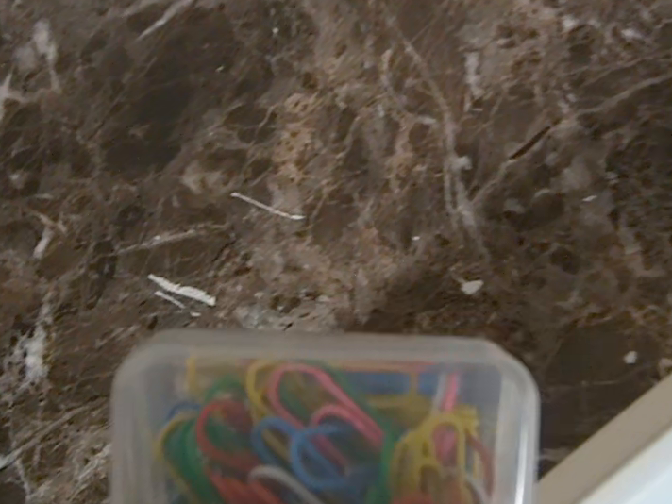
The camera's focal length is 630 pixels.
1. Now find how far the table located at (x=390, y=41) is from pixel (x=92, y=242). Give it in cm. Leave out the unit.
13.0
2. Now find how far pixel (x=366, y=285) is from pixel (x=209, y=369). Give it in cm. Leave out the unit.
15.1
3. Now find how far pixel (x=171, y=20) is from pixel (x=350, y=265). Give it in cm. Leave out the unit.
11.0
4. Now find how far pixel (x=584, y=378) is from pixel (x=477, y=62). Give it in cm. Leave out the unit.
10.9
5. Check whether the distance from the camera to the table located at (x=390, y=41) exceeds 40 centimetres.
No.
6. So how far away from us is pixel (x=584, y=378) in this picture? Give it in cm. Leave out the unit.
22.1
